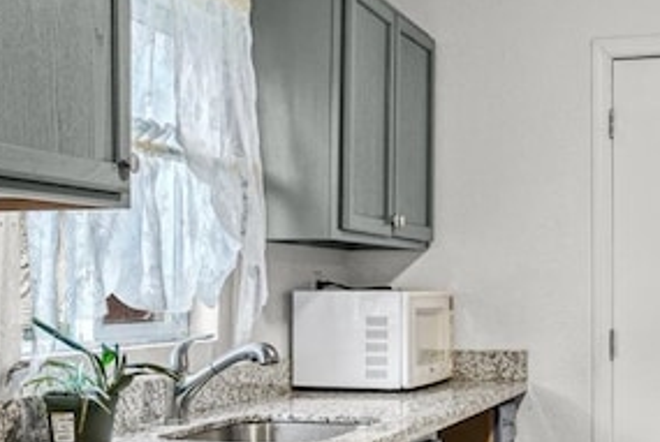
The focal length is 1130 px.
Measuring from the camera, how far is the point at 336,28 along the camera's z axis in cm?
305

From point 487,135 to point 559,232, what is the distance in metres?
0.41

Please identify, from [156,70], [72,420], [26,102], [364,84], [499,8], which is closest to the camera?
[26,102]

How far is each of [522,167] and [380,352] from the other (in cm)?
88

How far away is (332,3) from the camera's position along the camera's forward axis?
303 centimetres

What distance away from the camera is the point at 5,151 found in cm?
164

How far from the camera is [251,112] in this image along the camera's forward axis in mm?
2962

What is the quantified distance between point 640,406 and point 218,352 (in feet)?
4.61

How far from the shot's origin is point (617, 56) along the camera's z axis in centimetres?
363

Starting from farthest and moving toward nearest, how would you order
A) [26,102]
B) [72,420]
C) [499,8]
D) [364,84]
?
[499,8] > [364,84] > [72,420] > [26,102]

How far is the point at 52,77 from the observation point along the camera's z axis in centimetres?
175

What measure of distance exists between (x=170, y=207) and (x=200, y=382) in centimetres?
41

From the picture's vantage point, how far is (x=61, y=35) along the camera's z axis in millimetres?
1775

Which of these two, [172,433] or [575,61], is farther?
[575,61]

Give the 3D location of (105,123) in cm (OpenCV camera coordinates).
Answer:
(-36, -15, 189)

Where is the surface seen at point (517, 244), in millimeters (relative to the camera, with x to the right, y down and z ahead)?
(618, 75, 3698)

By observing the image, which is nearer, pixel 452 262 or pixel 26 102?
pixel 26 102

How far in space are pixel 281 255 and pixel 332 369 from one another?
1.21 ft

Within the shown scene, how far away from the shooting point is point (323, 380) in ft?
10.9

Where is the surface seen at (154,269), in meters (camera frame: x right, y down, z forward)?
(-0.39, 0.11, 2.56)

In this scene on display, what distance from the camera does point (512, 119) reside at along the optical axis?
3735 mm

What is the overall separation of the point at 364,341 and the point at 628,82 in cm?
122

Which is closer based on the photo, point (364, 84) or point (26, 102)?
point (26, 102)
